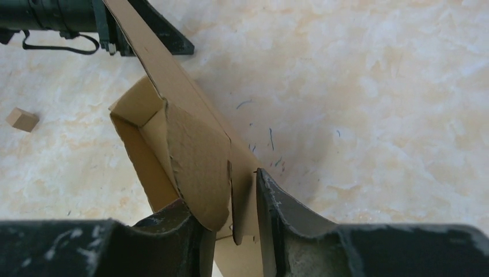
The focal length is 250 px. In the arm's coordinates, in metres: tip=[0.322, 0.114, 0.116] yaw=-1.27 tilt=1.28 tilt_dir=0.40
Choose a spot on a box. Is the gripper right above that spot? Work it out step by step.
Box: at (196, 163)
Where the gripper would land: (271, 201)
Gap right in the picture ~ 0.009 m (measured parallel to the ground, though from here the point appears left of the landing spot)
Gap up in the picture ~ -0.014 m (measured parallel to the ground, though from here the point appears above the landing spot)
Picture right, in the arm's axes = (cos(yaw), sin(yaw)) = (cos(-1.27), sin(-1.27)) = (0.296, -0.955)
Picture up, in the arm's axes = (-sin(yaw), cos(yaw)) = (0.955, 0.296)
Move = gap right * picture right + gap up * picture up = 0.009 * (0.296, -0.955) + (-0.014) * (0.955, 0.296) = (-0.011, -0.013) m
Goal = tip + move = (0.322, 0.114) + (-0.011, -0.013) = (0.311, 0.101) m
Distance to move = sqrt((-0.011)**2 + (-0.013)**2) = 0.017 m
Lined up (within 0.02 m)? 0.017 < 0.02, so yes
